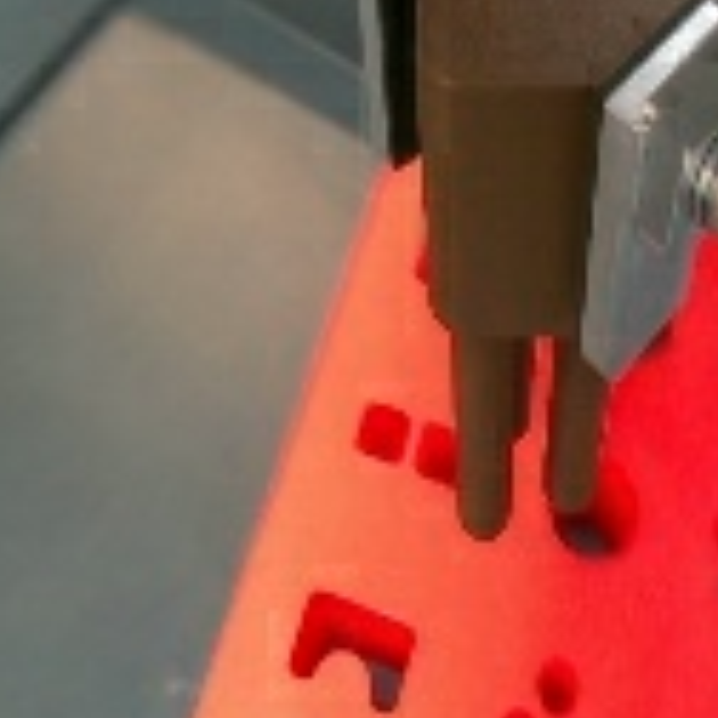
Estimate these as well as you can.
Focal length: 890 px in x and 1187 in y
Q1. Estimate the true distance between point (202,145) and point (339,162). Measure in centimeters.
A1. Straight line: 7.5 centimeters.

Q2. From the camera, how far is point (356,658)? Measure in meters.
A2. 0.327 meters, roughly.

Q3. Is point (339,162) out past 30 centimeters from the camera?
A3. Yes.

